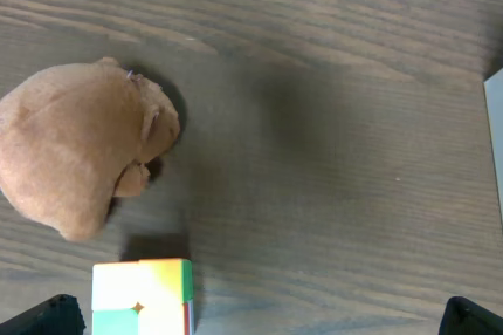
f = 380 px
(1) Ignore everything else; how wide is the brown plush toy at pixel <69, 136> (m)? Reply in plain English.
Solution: The brown plush toy at pixel <69, 136> has a width of 0.098 metres.
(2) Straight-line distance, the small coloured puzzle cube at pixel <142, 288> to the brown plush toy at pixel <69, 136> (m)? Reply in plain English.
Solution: distance from the small coloured puzzle cube at pixel <142, 288> to the brown plush toy at pixel <69, 136> is roughly 0.088 metres
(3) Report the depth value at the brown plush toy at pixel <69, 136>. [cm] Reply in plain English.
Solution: The camera sees the brown plush toy at pixel <69, 136> at a depth of 19.2 centimetres.
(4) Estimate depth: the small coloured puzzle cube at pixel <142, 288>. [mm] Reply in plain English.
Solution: In camera coordinates, the small coloured puzzle cube at pixel <142, 288> has a depth of 206 millimetres.
